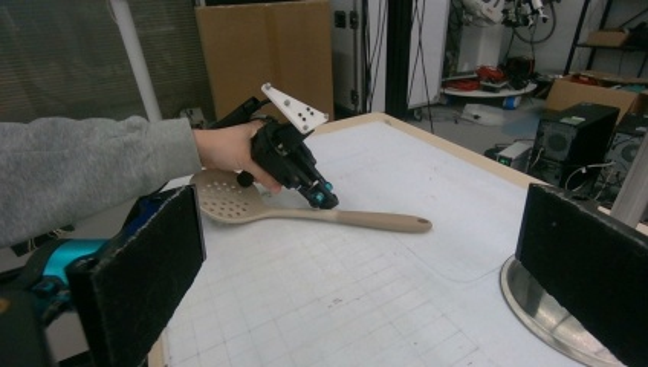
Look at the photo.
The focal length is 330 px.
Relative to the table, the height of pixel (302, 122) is 139 millimetres.
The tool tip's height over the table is 201 millimetres.
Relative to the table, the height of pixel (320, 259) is 0 millimetres.
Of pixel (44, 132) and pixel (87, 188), pixel (44, 132) is higher.
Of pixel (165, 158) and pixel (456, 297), pixel (165, 158) is higher.
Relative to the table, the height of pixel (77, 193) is 104 millimetres.
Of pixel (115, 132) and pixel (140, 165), pixel (140, 165) is lower.
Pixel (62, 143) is 153 millimetres above the table.
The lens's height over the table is 264 millimetres.
